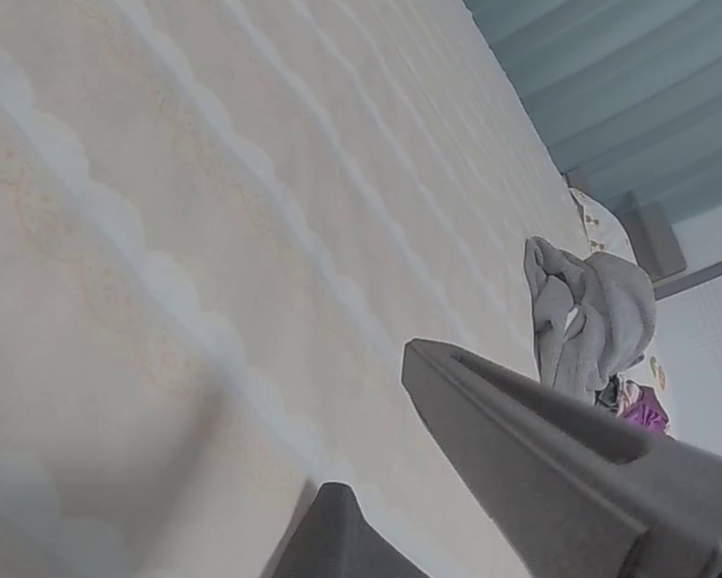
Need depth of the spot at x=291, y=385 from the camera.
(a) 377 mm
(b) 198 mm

(b) 198 mm

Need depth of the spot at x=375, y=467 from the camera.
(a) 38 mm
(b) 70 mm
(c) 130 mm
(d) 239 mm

(d) 239 mm

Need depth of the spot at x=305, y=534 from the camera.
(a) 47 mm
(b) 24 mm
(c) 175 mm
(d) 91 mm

(c) 175 mm

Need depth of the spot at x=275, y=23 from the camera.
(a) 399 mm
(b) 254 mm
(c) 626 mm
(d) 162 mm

(b) 254 mm

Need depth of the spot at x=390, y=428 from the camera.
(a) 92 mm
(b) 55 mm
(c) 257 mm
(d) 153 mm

(c) 257 mm

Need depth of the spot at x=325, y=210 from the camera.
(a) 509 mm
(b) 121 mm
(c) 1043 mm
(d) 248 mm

(d) 248 mm

